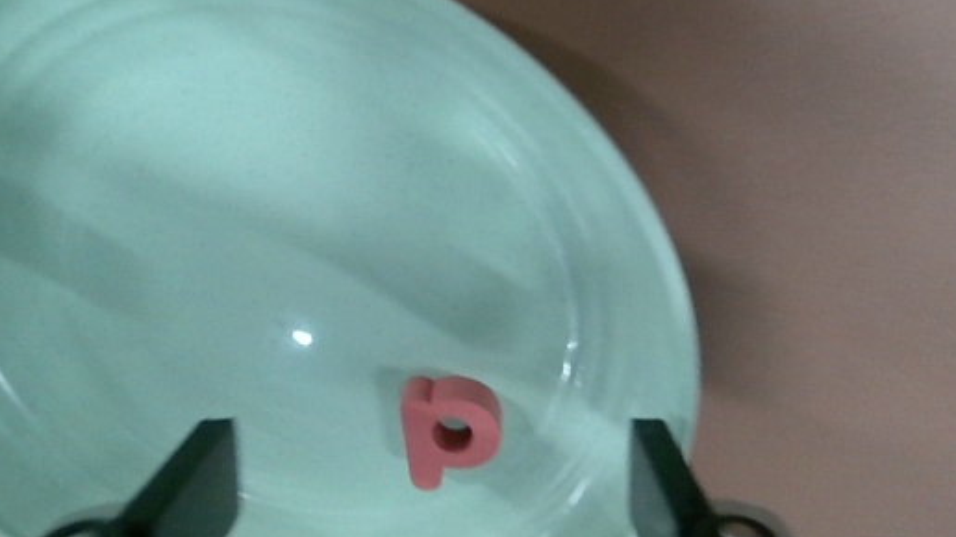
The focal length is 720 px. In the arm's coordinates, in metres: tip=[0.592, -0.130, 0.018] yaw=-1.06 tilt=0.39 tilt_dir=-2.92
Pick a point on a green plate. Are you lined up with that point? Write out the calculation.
Green plate: at (212, 167)
Spot straight below the gripper: (442, 403)
Error right in the picture ≈ -0.049 m
Error up in the picture ≈ 0.060 m
Picture right, in the arm's axes = (cos(yaw), sin(yaw)) = (cos(-1.06), sin(-1.06)) = (0.489, -0.872)
Picture up, in the arm's axes = (-sin(yaw), cos(yaw)) = (0.872, 0.489)
Move = error right × picture right + error up × picture up = -0.049 × (0.489, -0.872) + 0.060 × (0.872, 0.489) = (0.028, 0.072) m
Target = tip + move = (0.592, -0.130) + (0.028, 0.072) = (0.620, -0.058) m
Length of the move = √(0.028² + 0.072²) = 0.077 m
Lined up (within 0.02 m)? 0.077 ≥ 0.02, so no
